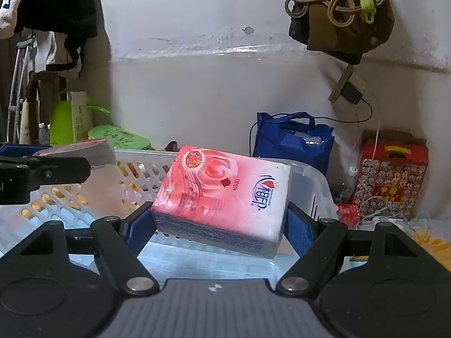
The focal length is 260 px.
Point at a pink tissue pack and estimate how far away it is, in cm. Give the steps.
Location: (217, 199)
Endpoints: (161, 187), (284, 212)
Size in the image = √((284 − 161)² + (212 − 187)²) = 126 px
Physical size ≈ 6.4 cm
Distance = focal length × physical size / size in the image = 260 × 6.4 / 126 = 13.2 cm
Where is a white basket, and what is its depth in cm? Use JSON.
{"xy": [142, 170], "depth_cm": 30.3}
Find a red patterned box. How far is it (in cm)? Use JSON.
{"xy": [390, 176], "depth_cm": 75.8}
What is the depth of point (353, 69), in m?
0.733
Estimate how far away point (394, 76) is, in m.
0.701
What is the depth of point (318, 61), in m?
0.785
